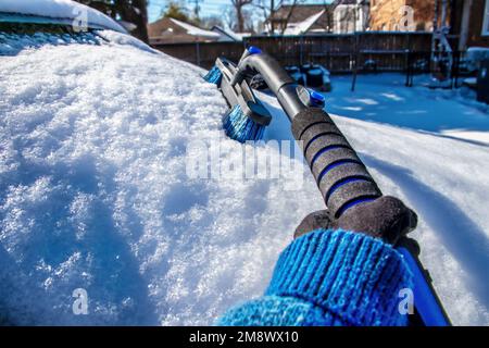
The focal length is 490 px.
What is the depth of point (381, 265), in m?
0.479
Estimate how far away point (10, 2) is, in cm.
105.3
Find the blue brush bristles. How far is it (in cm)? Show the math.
Position in the image: (241, 126)
Edges: (225, 116), (261, 138)
Span in the image = √((261 - 225)² + (138 - 116)²) = 42 px
Real span ≈ 7.6 cm
Depth = focal length · real span / span in the image = 490 · 7.6 / 42 = 88.7 cm
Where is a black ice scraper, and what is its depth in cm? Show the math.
Position in the image: (318, 153)
Edges: (225, 60), (449, 323)
Span in the image = √((449 - 225)² + (323 - 60)²) = 345 px
Real span ≈ 47.2 cm
Depth = focal length · real span / span in the image = 490 · 47.2 / 345 = 67.0 cm
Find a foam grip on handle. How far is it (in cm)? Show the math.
Position in the image: (333, 161)
Edges: (302, 111), (358, 202)
Span in the image = √((358 - 302)² + (202 - 111)²) = 107 px
Real span ≈ 13.7 cm
Depth = focal length · real span / span in the image = 490 · 13.7 / 107 = 62.7 cm
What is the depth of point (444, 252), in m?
0.695
